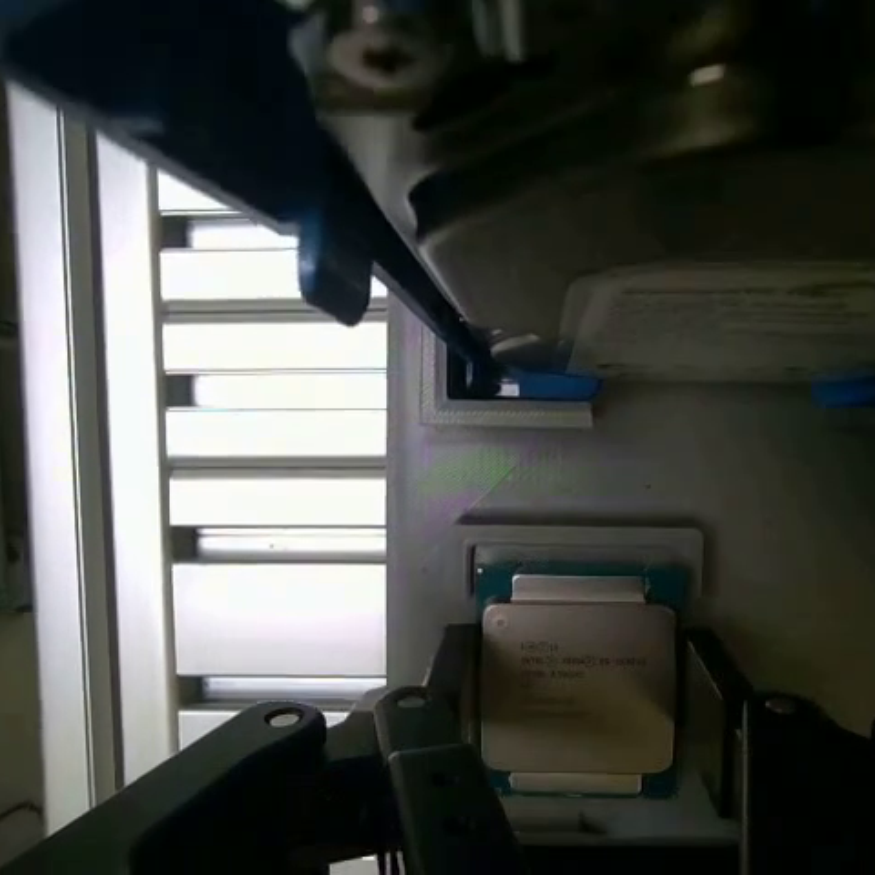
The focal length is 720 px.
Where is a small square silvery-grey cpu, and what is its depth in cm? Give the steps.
Pixel: (578, 679)
Edge pixels: (577, 604), (577, 773)
Size in the image = 773 - 604 = 169 px
Real size ~ 3.3 cm
Depth = focal length * real size / size in the image = 720 * 3.3 / 169 = 14.1 cm
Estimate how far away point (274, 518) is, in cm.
18.5
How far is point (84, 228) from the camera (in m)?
0.184
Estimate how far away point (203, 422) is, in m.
0.185
